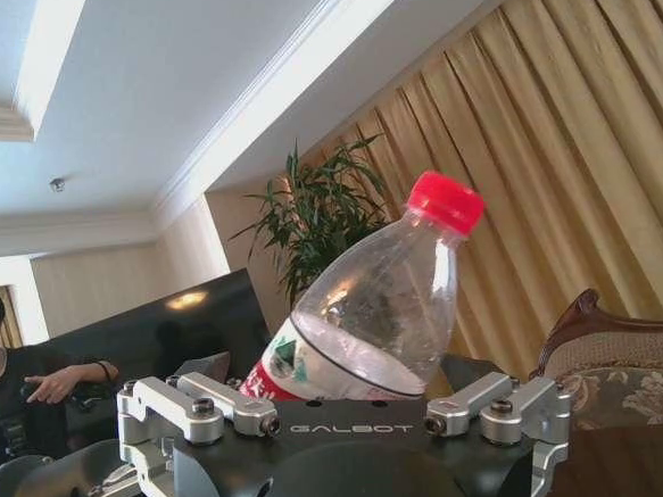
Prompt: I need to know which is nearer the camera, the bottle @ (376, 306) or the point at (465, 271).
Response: the bottle @ (376, 306)

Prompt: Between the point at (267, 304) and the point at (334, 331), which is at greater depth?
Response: the point at (267, 304)

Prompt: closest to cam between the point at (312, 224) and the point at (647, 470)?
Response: the point at (647, 470)

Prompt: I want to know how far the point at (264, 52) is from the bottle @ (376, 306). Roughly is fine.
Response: 8 feet

